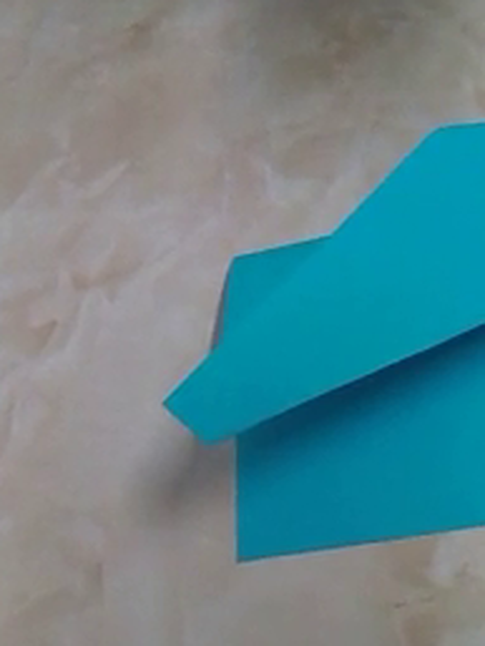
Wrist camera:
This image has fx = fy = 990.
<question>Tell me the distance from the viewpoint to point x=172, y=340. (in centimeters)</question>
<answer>27.0</answer>
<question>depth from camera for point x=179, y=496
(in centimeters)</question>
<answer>23.4</answer>
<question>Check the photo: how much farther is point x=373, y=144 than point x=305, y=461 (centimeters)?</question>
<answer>7.2</answer>
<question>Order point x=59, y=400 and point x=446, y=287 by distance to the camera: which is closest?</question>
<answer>point x=446, y=287</answer>
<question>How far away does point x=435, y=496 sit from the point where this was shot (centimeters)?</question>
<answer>21.4</answer>
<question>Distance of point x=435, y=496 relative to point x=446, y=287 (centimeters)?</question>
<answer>4.8</answer>
